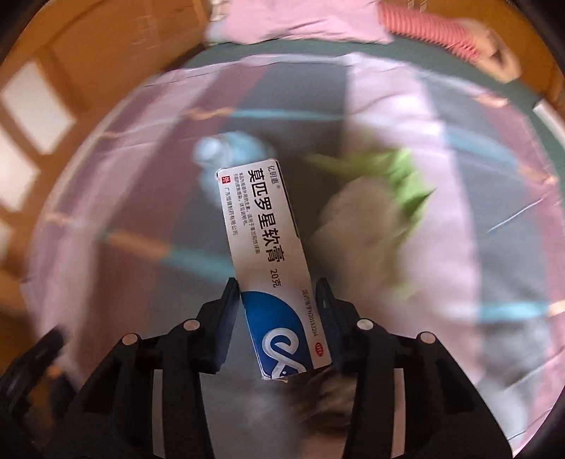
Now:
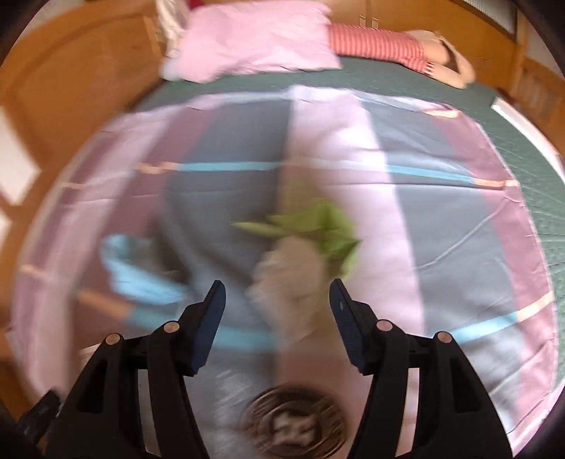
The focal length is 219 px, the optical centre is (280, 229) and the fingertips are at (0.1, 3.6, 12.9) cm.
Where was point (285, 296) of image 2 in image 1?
[356, 238]
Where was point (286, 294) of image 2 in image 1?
[358, 236]
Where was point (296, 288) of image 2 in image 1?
[368, 230]
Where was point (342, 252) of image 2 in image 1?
[414, 200]
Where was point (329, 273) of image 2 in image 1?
[400, 221]
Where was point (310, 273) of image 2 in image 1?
[383, 217]
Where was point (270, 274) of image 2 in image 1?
[340, 215]
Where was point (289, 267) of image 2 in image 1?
[361, 208]
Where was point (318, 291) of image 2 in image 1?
[389, 237]
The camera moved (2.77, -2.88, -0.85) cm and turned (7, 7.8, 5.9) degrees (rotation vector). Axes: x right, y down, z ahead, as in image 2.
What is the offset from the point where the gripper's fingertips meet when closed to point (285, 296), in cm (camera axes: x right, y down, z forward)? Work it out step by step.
Same point in image 1: (356, 238)
Lens distortion: small
Corrected for the turn = (356, 238) rotated by (-7, -7.8, -5.9) degrees = (326, 258)
Disparity in x = 326 − 285 = 41 px
Pixels from centre = 326 − 280 = 46 px
Depth = (focal length × move right − pixels from centre × move ahead) ÷ disparity = (219 × 2.77 − 46 × (-0.85)) ÷ 41 = (606.63 − (-39.1)) ÷ 41 = 645.73 ÷ 41 = 15.7 cm
Right of the camera ≈ 0.4 cm
Down from the camera ≈ 5.1 cm
Offset = (right, down, depth) − fingertips = (0.4, 5.1, 15.7) − (0.1, 3.6, 12.9) = (0.3, 1.5, 2.8) cm
Would closing now pinch that exact spot? no
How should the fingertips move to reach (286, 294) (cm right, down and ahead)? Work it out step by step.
Same point in image 1: (358, 236)
Lens distortion: small
Corrected for the turn = (358, 236) rotated by (-7, -7.8, -5.9) degrees = (328, 256)
Disparity in x = 328 − 286 = 42 px
Pixels from centre = 328 − 280 = 48 px
Depth = (focal length × move right − pixels from centre × move ahead) ÷ disparity = (219 × 2.77 − 48 × (-0.85)) ÷ 42 = (606.63 − (-40.8)) ÷ 42 = 647.43 ÷ 42 = 15.4 cm
Right of the camera ≈ 0.5 cm
Down from the camera ≈ 4.8 cm
Offset = (right, down, depth) − fingertips = (0.5, 4.8, 15.4) − (0.1, 3.6, 12.9) = (0.4, 1.2, 2.5) cm
Would closing now pinch that exact spot? no
